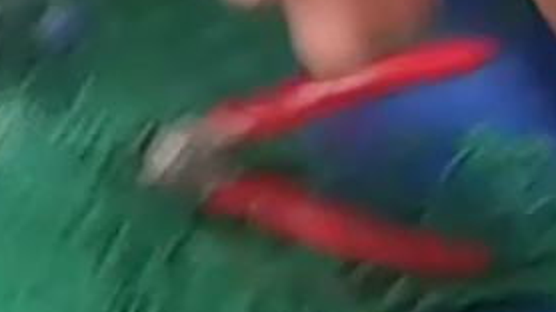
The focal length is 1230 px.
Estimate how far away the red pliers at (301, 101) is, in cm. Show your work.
Opposite edges: (142, 179), (496, 47)
Actual size across the view ≈ 12.3 cm
Size in pixels = sqrt((496 - 142)^2 + (179 - 47)^2) = 378 px
Depth = focal length * actual size / size in pixels = 1230 * 12.3 / 378 = 40.0 cm
